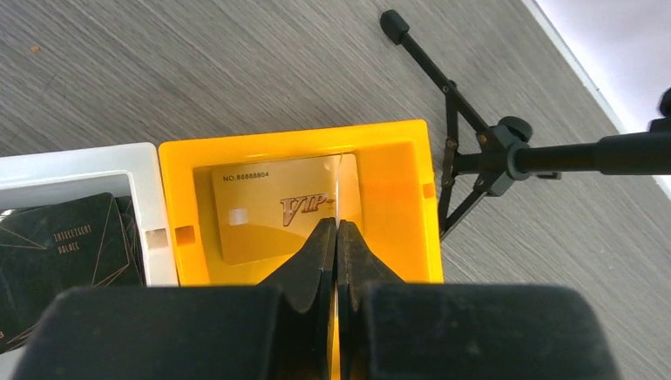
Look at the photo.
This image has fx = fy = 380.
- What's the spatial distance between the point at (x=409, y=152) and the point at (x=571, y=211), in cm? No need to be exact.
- About 24 centimetres.
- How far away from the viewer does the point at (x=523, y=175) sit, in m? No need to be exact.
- About 0.22 metres.
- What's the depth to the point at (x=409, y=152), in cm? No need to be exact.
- About 18 centimetres.
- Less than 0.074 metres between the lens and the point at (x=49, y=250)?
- No.
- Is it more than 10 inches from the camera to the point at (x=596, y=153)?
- No.
